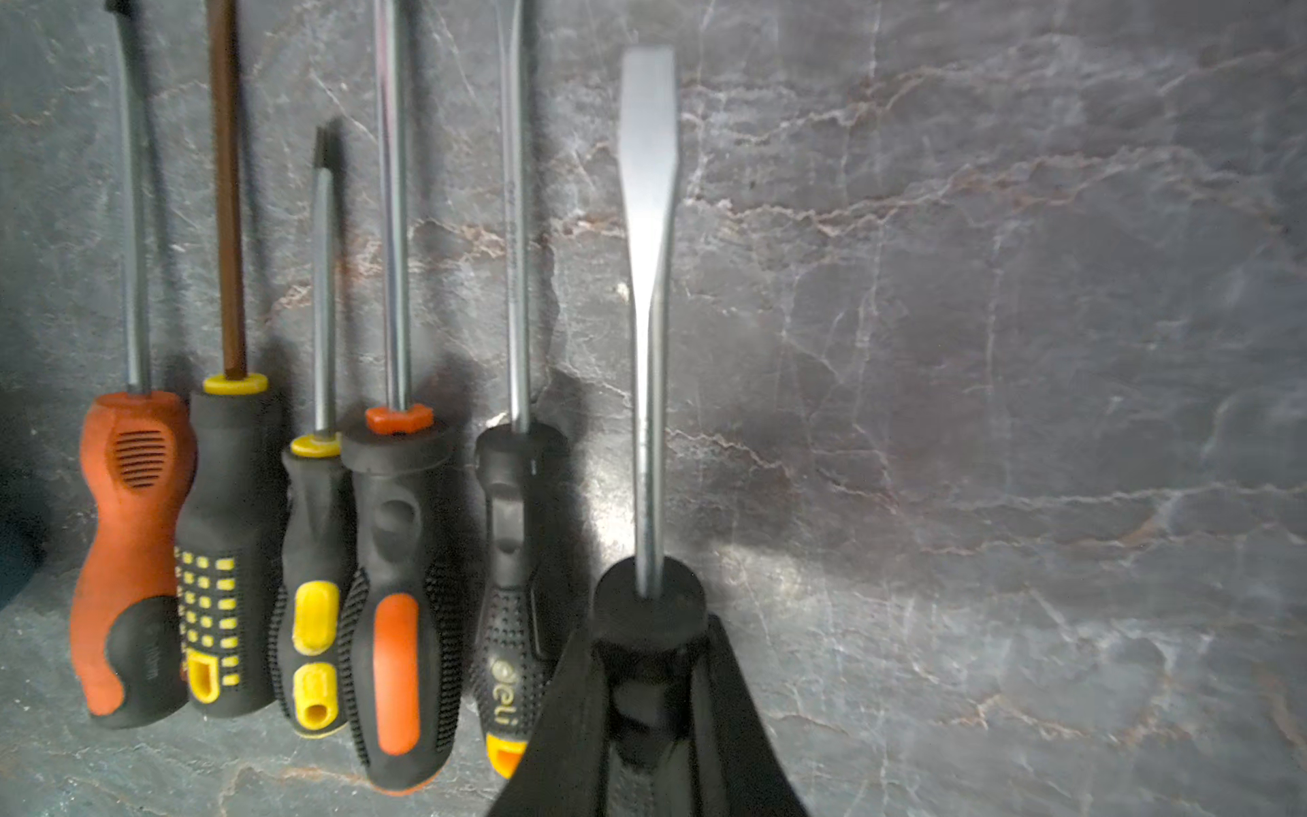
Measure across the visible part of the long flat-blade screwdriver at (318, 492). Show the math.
True span ≈ 13.5 cm
Endpoints: (303, 736), (337, 217)
Apparent span = √((337 - 303)² + (736 - 217)²) = 520 px
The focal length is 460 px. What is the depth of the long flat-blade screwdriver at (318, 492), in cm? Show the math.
Distance = focal length · true span / apparent span = 460 · 13.5 / 520 = 11.9 cm
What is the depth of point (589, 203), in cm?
10.4
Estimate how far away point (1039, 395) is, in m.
0.094
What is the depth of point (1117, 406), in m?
0.091
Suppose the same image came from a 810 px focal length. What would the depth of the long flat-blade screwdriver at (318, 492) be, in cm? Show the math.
Distance = focal length · true span / apparent span = 810 · 13.5 / 520 = 21.0 cm
